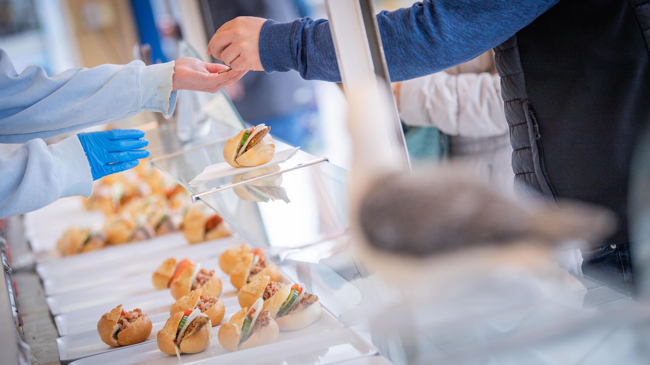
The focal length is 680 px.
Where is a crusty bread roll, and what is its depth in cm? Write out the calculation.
Position in the image: (235, 332)
Edges: (217, 334), (279, 332)
Apparent size = sqrt((279 - 217)^2 + (334 - 332)^2) = 62 px
Actual size: about 10.1 cm
Distance from the camera = focal length * actual size / apparent size = 680 * 10.1 / 62 = 110.8 cm
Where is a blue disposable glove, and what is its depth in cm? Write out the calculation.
Position in the image: (113, 150)
Edges: (86, 154), (148, 143)
Apparent size = sqrt((148 - 86)^2 + (154 - 143)^2) = 63 px
Actual size: about 12.9 cm
Distance from the camera = focal length * actual size / apparent size = 680 * 12.9 / 63 = 139.2 cm
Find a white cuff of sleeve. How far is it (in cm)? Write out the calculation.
Position in the image: (71, 167)
Edges: (64, 139), (79, 195)
Apparent size = sqrt((79 - 64)^2 + (195 - 139)^2) = 58 px
Actual size: about 10.7 cm
Distance from the camera = focal length * actual size / apparent size = 680 * 10.7 / 58 = 125.4 cm
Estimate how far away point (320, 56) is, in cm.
124.9
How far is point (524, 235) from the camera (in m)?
0.706
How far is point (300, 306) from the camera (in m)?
1.151
